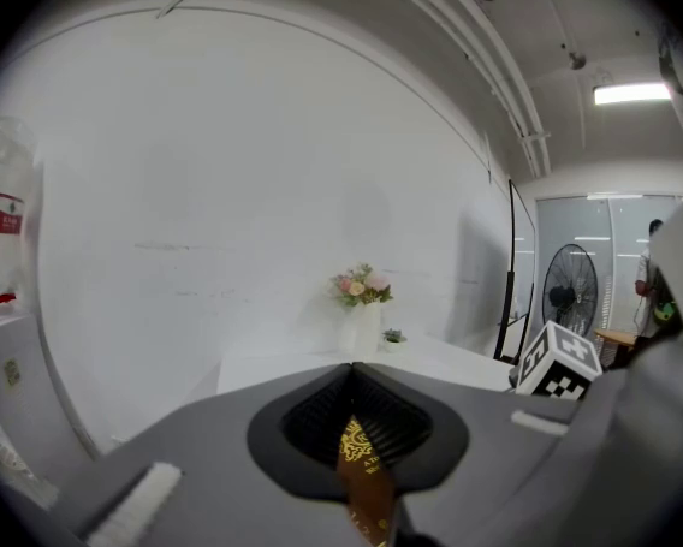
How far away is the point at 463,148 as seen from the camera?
3.508ft

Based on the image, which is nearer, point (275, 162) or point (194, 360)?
point (194, 360)

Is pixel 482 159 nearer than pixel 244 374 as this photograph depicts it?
No

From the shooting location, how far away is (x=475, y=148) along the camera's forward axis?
120.3cm

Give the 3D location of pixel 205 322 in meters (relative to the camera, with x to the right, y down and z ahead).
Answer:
(-0.370, 0.132, 0.414)

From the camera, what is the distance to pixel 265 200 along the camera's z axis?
0.480 meters

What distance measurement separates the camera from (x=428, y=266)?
85.5cm

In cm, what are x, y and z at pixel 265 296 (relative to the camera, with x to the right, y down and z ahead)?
(-21.9, 6.5, 49.5)

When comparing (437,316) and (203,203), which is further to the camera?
(437,316)

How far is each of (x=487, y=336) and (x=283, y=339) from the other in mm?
1972

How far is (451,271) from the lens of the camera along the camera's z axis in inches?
38.55

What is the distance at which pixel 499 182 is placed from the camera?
1550mm

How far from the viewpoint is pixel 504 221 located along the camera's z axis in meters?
1.609

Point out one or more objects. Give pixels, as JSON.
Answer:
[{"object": "fan", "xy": [572, 287]}, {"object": "book", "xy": [364, 488]}]

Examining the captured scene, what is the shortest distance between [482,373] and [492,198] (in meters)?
1.702

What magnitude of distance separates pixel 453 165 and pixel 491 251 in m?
0.886

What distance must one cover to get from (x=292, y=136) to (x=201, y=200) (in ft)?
1.130

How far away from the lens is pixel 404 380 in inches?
3.26
